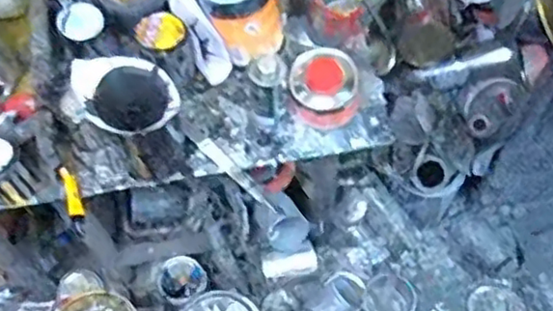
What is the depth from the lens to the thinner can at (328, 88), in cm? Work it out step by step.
Opposite edges: (323, 47), (323, 129)
True size parallel to the image plane ≈ 11.9 cm
Size in pixels = 129 - 47 = 82 px
Focal length ≈ 640 px
Distance = focal length × true size / size in pixels = 640 × 11.9 / 82 = 92.9 cm
